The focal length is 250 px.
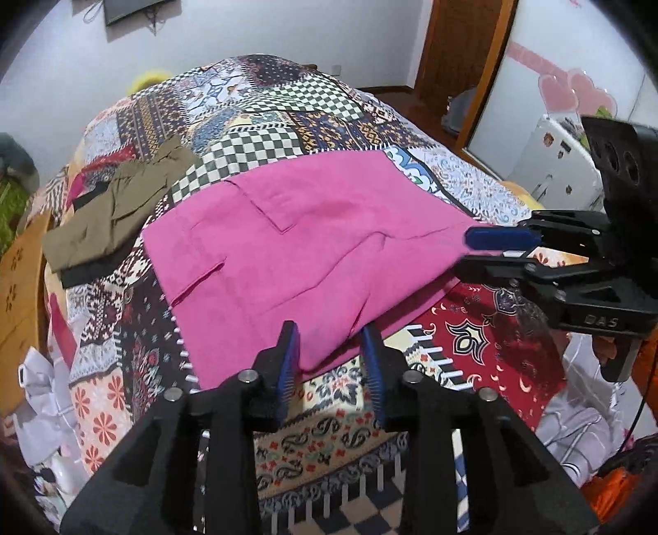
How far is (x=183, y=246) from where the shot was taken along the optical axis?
0.589 feet

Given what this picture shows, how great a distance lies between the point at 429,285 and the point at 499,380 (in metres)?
0.08

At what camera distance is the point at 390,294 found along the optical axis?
145mm

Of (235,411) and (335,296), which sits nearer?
(235,411)

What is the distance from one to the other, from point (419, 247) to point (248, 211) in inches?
5.49

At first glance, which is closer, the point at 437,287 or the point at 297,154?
the point at 437,287

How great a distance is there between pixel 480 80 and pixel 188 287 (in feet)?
4.97

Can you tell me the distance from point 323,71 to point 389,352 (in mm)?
1989

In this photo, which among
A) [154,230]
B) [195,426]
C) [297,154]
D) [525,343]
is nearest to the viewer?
[195,426]

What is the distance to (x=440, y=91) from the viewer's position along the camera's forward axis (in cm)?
167.4

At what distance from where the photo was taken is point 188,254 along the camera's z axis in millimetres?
175

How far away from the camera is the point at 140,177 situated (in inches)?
13.21

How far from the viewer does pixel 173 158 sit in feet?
1.16

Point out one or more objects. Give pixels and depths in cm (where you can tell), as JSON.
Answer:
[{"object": "patchwork bedspread", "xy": [263, 107], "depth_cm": 37.9}, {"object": "door", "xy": [457, 54]}, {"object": "pink pants", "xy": [296, 243], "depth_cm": 18.0}]

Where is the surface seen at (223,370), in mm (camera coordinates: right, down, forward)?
(-63, 62, 131)

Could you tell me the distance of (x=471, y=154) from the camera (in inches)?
48.48

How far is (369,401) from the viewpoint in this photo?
0.12 metres

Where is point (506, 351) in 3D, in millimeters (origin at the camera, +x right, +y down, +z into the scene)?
(119, 59, 134)
